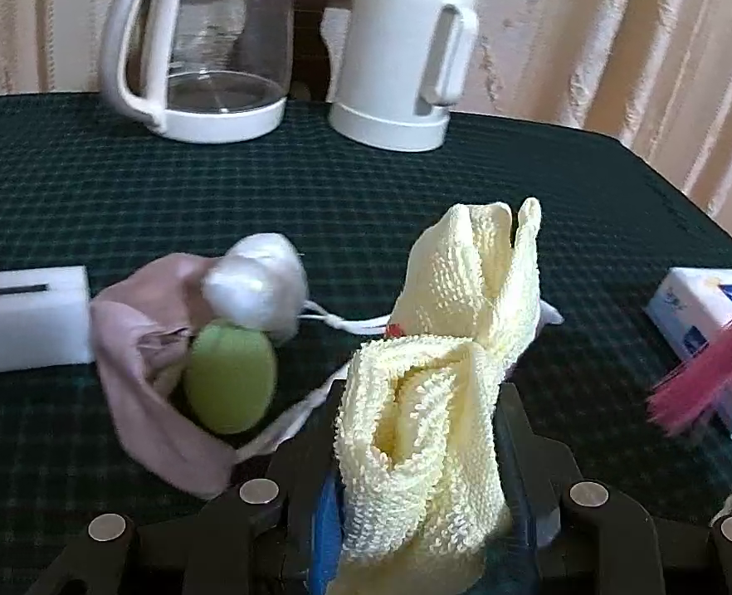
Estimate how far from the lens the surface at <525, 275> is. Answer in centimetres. 12.5
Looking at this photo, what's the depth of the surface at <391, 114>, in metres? 0.473
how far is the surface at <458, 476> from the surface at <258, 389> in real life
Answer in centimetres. 14.0
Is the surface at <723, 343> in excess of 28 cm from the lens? No.
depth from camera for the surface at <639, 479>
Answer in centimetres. 23.3
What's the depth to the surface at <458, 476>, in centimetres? 9.0
